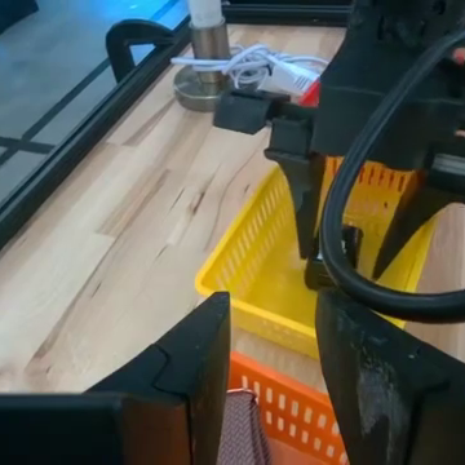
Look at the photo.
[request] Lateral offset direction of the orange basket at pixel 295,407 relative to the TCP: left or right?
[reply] Hmm, right.
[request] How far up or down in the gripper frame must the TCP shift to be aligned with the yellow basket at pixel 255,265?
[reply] It's 63 millimetres down.
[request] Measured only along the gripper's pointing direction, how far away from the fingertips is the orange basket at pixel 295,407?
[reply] It's 65 millimetres.
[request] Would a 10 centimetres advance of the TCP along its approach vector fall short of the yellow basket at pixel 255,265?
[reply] yes
